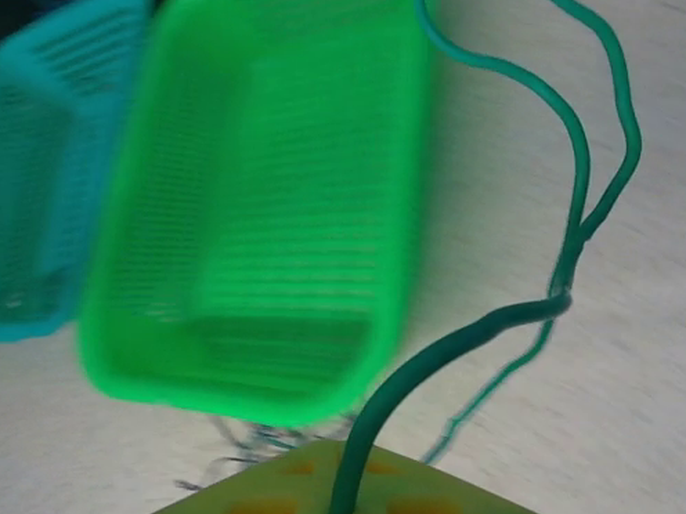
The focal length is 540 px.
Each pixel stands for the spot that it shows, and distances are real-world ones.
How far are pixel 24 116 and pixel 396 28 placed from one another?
0.450m

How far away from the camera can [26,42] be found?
606mm

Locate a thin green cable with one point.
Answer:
[580,206]

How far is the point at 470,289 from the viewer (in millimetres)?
368

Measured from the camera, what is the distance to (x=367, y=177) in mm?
434

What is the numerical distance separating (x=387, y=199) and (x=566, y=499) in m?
0.197

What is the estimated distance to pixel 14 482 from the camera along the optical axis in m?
0.528

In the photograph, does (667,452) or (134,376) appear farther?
(134,376)

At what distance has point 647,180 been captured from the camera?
0.336 metres

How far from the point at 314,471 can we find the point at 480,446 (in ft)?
0.931

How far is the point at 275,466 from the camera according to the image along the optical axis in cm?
7.9

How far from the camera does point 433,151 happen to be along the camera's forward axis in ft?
1.371

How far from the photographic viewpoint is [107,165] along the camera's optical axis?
0.445 meters

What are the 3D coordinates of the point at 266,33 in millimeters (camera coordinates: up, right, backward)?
(212, -73, -515)

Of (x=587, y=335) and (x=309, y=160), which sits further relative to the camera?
(x=309, y=160)

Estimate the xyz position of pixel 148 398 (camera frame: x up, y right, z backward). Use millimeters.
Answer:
(-92, -126, -346)

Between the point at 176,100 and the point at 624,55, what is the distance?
0.355 meters

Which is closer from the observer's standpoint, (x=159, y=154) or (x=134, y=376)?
(x=134, y=376)
